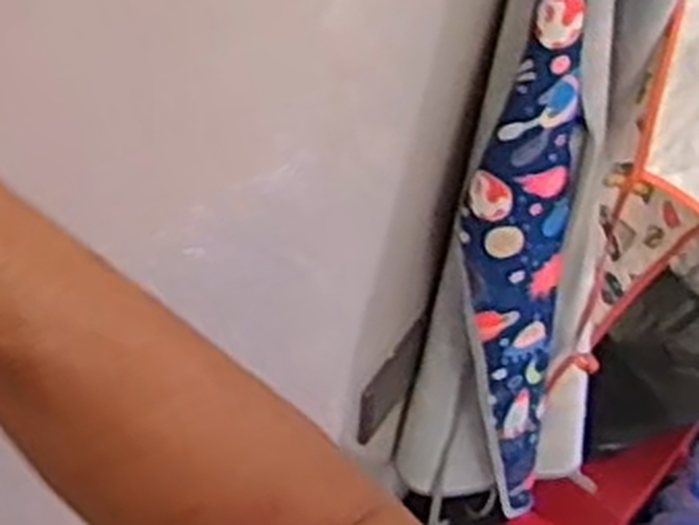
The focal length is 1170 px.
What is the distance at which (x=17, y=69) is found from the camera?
0.77 meters

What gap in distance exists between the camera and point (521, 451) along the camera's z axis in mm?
1019

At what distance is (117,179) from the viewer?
0.81 metres

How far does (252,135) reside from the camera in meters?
0.79

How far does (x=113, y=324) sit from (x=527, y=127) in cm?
47.0

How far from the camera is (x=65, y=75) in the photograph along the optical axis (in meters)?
0.78

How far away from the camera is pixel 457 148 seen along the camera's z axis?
0.81m

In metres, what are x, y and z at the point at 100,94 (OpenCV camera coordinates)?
(-0.168, -0.113, 0.785)

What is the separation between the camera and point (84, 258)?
316mm

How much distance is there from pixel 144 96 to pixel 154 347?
482 millimetres

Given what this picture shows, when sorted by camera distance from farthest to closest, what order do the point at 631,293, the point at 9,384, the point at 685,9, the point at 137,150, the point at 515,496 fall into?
the point at 515,496 → the point at 631,293 → the point at 137,150 → the point at 685,9 → the point at 9,384

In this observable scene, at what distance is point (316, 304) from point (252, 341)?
58 mm

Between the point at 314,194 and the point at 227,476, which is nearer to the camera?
the point at 227,476

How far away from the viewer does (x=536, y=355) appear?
916 millimetres

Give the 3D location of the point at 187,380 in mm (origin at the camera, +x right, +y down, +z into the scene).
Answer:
(-46, 34, 330)

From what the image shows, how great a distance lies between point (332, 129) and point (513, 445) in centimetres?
36.4

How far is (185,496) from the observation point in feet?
1.10

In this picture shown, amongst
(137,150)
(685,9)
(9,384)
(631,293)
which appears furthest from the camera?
(631,293)

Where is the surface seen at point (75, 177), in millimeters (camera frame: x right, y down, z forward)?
(-191, -59, 806)

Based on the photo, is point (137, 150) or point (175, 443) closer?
point (175, 443)

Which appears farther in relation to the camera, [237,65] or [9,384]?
[237,65]

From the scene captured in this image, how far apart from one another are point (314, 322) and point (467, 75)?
0.690ft

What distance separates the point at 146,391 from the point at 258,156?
0.49 m
